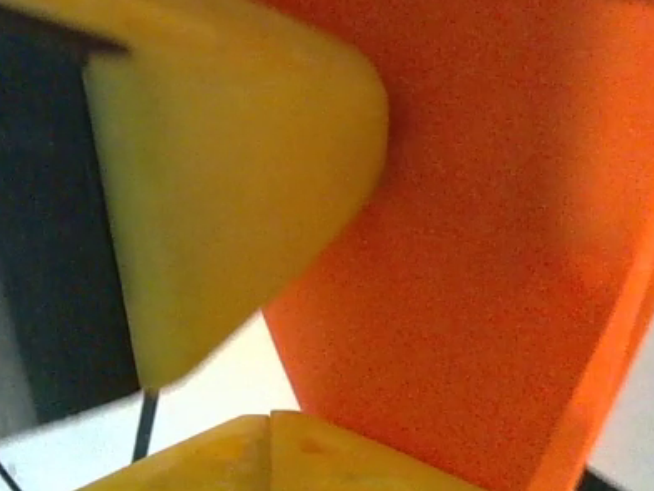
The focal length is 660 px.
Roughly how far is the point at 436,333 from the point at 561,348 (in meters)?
0.015

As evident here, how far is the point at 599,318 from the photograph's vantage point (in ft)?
0.243

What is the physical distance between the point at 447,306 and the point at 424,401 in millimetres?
14

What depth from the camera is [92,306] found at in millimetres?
59

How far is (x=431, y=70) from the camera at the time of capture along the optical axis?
8.0cm

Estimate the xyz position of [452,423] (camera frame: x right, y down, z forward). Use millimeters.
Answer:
(16, 22, 87)

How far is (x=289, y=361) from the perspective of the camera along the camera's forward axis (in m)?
0.102

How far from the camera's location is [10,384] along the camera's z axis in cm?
6.3

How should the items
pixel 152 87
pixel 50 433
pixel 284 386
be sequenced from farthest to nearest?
1. pixel 50 433
2. pixel 284 386
3. pixel 152 87

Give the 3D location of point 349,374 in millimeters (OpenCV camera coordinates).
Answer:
(3, 18, 96)

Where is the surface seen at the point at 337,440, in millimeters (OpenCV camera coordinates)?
(1, 24, 83)

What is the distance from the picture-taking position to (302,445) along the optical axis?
0.082 m

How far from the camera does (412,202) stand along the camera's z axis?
84 mm

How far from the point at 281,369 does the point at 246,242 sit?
0.146ft

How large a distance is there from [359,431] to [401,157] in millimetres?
40

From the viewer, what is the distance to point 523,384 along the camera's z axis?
81mm

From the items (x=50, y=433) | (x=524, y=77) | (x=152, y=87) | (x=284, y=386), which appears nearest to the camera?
(x=152, y=87)

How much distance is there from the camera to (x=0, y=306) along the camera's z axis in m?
0.058

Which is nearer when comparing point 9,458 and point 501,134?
point 501,134

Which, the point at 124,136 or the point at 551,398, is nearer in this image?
the point at 124,136

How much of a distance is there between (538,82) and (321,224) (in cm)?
2.8
